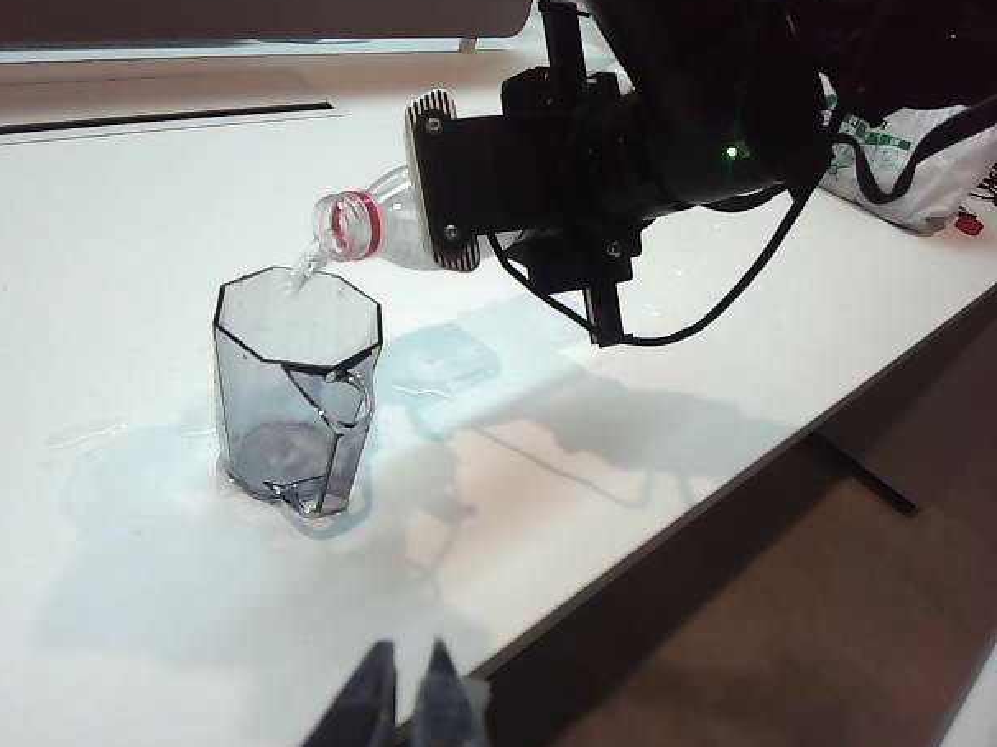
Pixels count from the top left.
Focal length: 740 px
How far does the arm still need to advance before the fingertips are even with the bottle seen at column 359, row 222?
Still 27.2 cm.
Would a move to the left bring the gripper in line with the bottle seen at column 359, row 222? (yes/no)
yes
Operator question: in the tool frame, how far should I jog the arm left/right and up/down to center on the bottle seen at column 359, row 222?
Move the gripper 5.2 cm left and 2.8 cm down.
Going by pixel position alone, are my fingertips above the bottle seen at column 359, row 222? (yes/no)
No.
